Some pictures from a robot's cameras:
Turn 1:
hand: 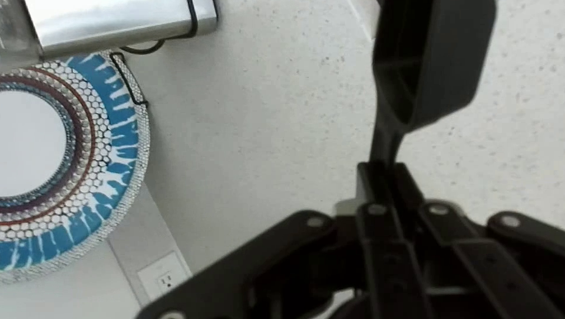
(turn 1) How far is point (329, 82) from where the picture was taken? 411 mm
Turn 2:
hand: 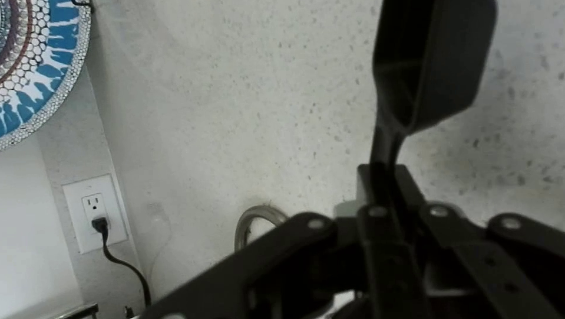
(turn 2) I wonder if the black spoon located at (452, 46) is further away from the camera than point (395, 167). no
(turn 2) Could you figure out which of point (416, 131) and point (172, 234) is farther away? point (172, 234)
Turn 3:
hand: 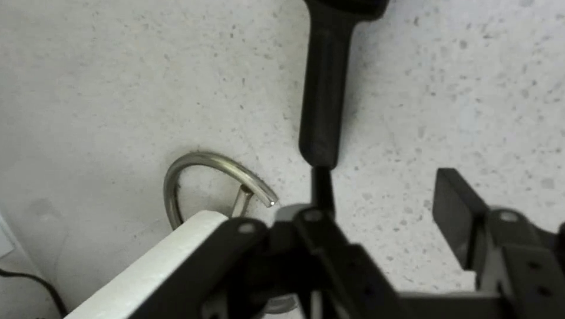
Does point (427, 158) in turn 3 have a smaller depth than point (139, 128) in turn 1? yes
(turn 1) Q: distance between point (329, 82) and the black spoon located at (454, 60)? 295 mm
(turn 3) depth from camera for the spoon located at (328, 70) 190 mm
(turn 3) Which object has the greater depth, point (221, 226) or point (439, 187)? point (439, 187)
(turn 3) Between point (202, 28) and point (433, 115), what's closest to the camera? point (433, 115)
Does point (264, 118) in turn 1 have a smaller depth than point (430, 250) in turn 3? no
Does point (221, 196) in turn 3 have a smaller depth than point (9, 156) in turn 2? yes
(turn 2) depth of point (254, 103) 306 mm
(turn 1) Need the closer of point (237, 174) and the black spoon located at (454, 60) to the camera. the black spoon located at (454, 60)
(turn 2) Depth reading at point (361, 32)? 200 mm
